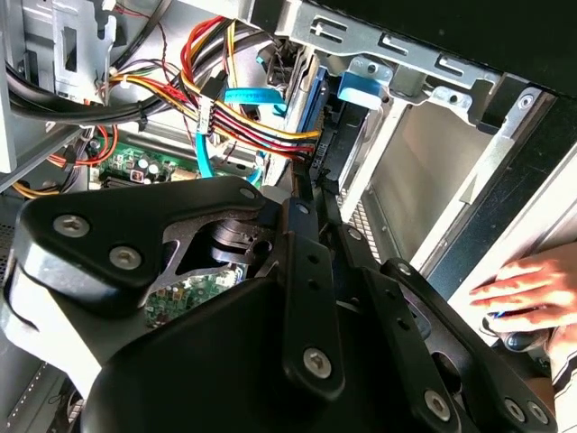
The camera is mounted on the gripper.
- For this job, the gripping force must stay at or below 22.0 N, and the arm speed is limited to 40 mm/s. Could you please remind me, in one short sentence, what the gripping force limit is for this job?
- The gripping force limit is 22.0 N.
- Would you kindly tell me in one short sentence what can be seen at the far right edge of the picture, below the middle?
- It is a person's hand.
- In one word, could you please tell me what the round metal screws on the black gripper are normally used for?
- Fastening
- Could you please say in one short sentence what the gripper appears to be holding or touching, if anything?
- Its fingertips appear to be at the black connector on the end of a bundle of coloured wires.
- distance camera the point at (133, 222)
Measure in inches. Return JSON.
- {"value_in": 3.1}
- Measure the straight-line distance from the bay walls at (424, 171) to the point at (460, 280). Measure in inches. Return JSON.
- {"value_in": 3.5}
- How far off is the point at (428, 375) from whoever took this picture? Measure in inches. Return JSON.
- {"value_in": 2.9}
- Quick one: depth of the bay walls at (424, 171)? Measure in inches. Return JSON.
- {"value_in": 9.4}
